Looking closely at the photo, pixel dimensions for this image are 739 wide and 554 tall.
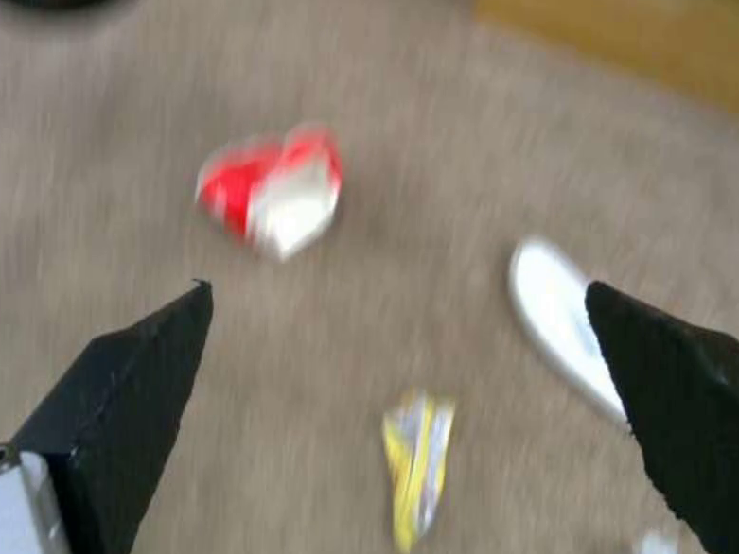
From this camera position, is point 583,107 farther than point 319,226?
Yes

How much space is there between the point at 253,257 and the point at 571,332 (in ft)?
1.131

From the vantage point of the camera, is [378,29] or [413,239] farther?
[378,29]

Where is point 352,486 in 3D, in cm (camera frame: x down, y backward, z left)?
(13.6, -39.2, 1.5)

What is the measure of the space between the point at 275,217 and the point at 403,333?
0.539 feet

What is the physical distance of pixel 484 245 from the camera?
553mm

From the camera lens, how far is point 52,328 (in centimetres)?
40.3

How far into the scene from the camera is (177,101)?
0.561 metres

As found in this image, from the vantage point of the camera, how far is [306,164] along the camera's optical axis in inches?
19.99

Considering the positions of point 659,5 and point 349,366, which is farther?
point 659,5

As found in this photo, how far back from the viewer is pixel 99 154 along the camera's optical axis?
0.501 metres

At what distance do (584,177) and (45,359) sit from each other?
65.8cm

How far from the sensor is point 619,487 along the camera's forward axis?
0.441 metres

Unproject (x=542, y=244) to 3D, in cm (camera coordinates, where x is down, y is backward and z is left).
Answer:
(-2.8, -52.9, -19.8)

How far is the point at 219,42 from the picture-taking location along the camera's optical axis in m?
0.631

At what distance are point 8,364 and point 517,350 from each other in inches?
18.84

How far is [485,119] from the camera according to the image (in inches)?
26.25

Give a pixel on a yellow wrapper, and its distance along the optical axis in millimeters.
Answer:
(418, 463), 410 millimeters
